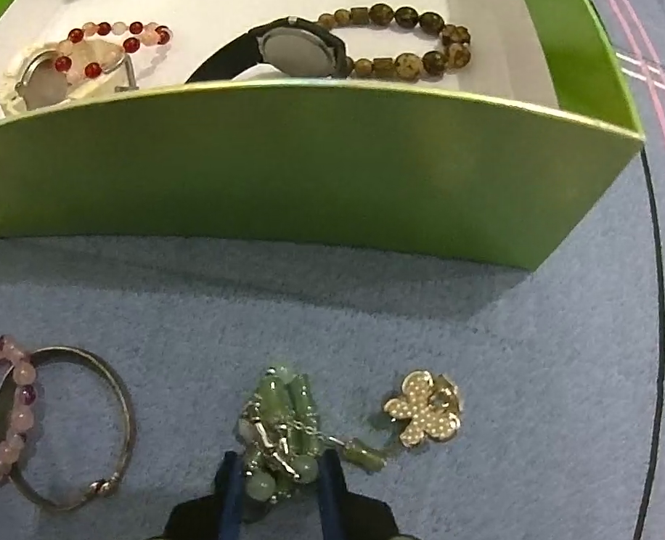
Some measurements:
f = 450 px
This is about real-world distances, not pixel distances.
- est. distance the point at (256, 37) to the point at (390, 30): 6.8 cm.
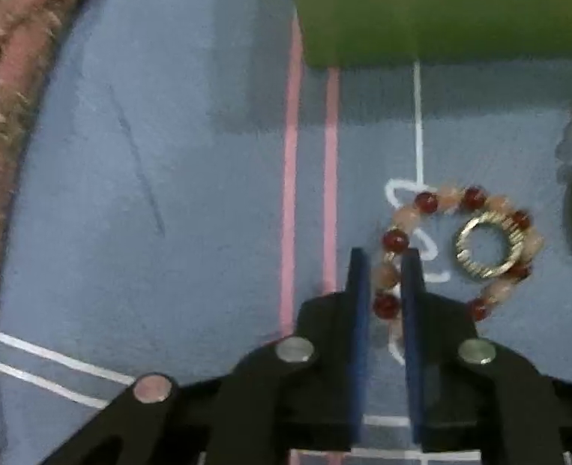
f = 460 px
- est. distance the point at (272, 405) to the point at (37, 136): 15.9 cm.
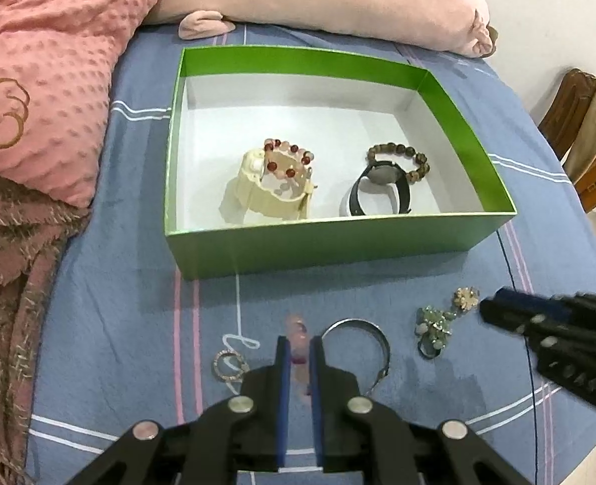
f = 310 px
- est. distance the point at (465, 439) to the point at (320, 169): 25.6 cm.
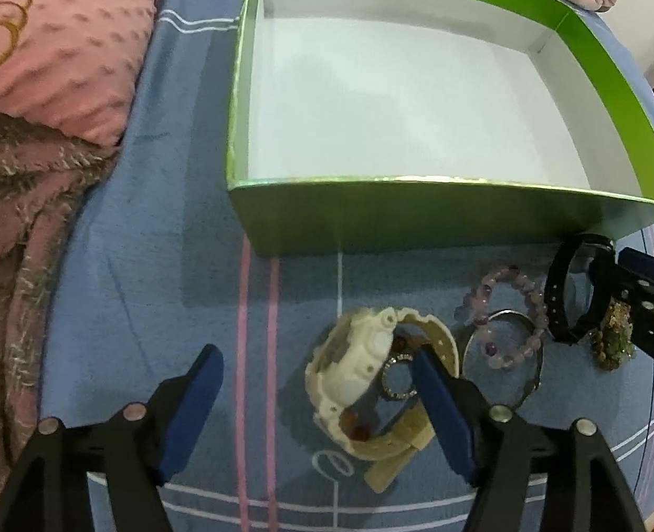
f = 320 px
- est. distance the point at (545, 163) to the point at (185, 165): 23.5 cm.
